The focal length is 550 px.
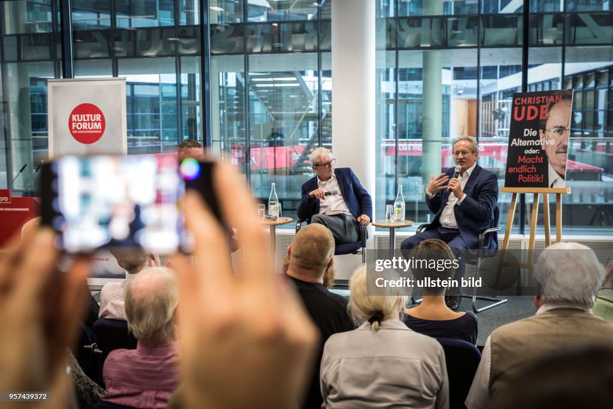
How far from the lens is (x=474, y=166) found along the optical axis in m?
4.82

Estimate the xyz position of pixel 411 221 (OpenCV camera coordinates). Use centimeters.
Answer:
(97, 16, 509)

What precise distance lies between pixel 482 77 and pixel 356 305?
26.1 feet

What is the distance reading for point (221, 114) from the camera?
34.3 ft

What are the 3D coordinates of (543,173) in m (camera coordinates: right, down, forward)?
(2.06, -0.27, 4.81)

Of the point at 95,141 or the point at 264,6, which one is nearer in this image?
the point at 95,141

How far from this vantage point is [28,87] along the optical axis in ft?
33.0

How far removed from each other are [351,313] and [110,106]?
3961 millimetres

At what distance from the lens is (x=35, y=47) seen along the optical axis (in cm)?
999

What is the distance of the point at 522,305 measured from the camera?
195 inches

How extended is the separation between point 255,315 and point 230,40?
34.0 feet

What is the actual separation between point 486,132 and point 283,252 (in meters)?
4.41

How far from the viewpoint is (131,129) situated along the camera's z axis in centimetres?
1106

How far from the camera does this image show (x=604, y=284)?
127 inches

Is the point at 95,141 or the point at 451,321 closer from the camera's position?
the point at 451,321

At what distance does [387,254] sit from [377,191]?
12.7ft

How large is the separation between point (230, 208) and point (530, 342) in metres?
1.63

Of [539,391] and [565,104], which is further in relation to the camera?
[565,104]

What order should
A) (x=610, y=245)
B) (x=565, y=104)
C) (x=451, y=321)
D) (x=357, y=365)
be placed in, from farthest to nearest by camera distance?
(x=610, y=245) > (x=565, y=104) > (x=451, y=321) > (x=357, y=365)

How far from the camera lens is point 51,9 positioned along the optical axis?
31.6 ft

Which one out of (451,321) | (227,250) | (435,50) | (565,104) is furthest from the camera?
(435,50)

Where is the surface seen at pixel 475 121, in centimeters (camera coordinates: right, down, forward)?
(273, -133, 893)

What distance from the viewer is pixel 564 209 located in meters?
9.67
